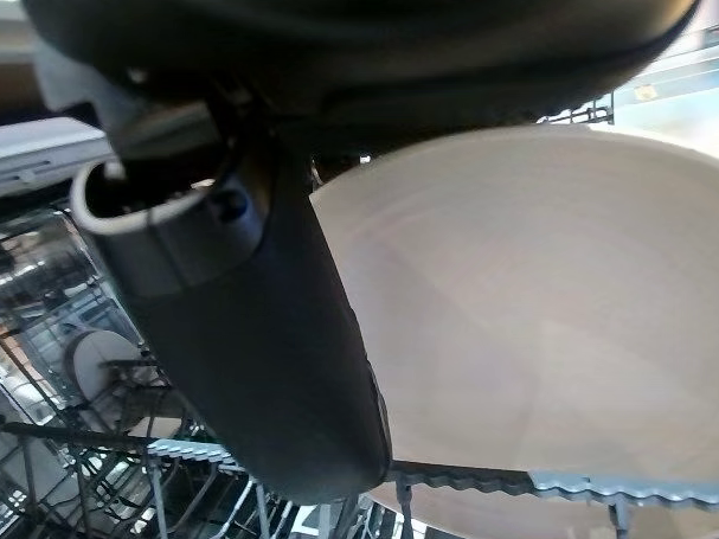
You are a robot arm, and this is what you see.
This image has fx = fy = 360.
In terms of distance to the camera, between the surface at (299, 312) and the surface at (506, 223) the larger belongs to the surface at (506, 223).
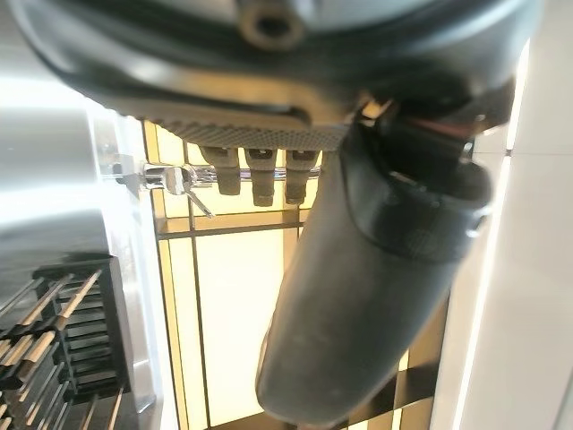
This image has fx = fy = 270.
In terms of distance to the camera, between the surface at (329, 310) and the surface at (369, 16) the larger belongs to the surface at (329, 310).
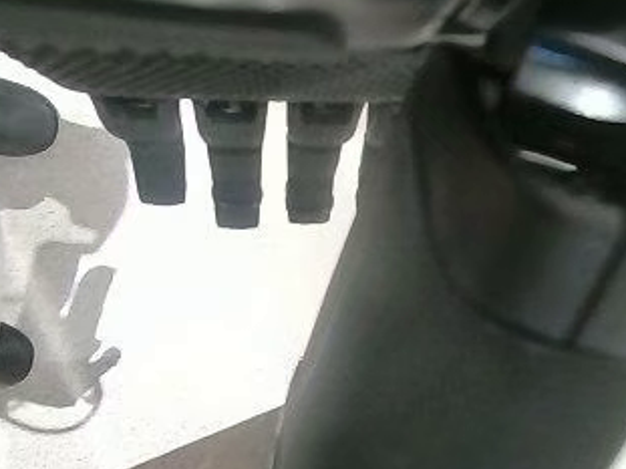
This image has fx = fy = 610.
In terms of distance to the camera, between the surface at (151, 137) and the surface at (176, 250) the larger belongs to the surface at (176, 250).
